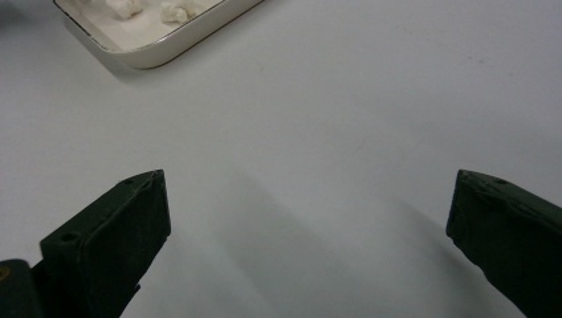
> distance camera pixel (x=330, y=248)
10.7 cm.
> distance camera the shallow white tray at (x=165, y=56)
18.0 cm.
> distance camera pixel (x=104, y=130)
16.2 cm.
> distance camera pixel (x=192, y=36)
18.4 cm.
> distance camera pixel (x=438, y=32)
16.6 cm.
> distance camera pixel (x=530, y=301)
6.3 cm.
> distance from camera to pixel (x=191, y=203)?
12.7 cm.
